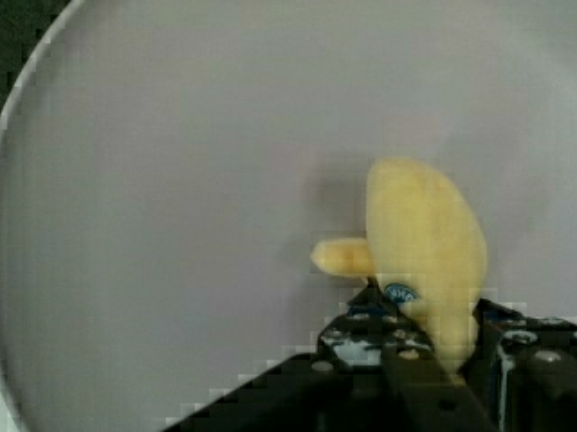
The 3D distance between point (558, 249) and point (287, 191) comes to 9.6 cm.
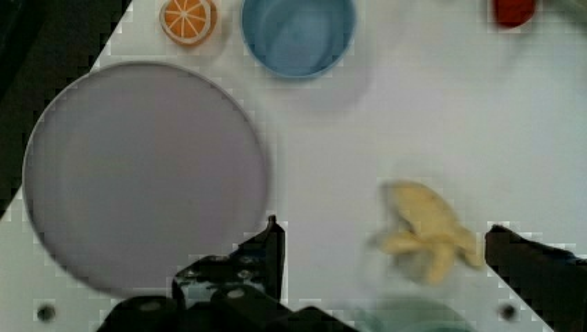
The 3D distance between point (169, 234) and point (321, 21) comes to 26.6 cm.
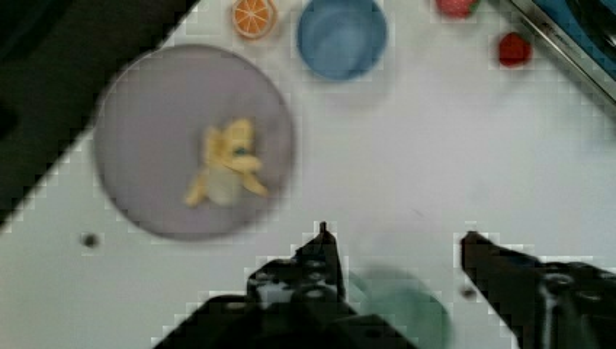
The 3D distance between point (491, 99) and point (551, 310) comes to 52.2 cm.
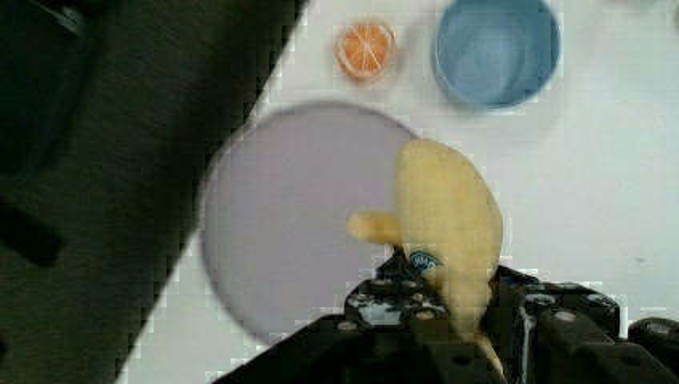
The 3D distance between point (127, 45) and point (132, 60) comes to 3.7 cm.
